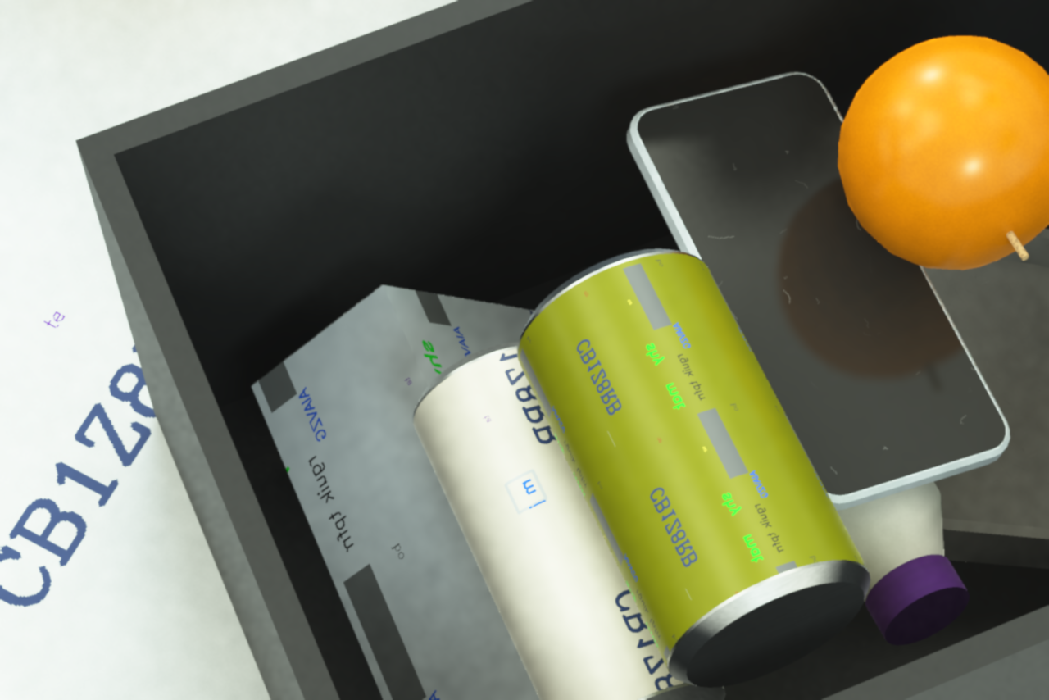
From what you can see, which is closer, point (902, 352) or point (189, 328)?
point (902, 352)

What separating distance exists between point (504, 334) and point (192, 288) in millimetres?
114

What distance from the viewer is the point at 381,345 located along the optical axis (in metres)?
1.004

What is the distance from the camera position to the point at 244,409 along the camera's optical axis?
111.1cm

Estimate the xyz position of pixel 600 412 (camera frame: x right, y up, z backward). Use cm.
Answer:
(2.3, -1.9, -88.5)

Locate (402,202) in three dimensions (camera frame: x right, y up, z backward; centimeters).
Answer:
(-4.2, 5.1, -102.1)

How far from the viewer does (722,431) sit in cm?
87.2

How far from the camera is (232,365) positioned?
108.3 centimetres

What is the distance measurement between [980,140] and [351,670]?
314 millimetres

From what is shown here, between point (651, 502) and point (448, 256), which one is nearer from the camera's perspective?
point (651, 502)

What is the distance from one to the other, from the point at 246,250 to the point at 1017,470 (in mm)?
280

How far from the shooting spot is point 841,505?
92.1 centimetres

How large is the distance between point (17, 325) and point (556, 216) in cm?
21.3

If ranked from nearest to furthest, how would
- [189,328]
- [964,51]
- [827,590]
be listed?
[827,590], [964,51], [189,328]

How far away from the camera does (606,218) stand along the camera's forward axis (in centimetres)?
110.3

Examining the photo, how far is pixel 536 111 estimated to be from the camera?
1002 mm

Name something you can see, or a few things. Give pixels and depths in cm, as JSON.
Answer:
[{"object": "can", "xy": [691, 468], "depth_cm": 86.7}]

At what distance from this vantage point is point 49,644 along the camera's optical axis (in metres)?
1.077
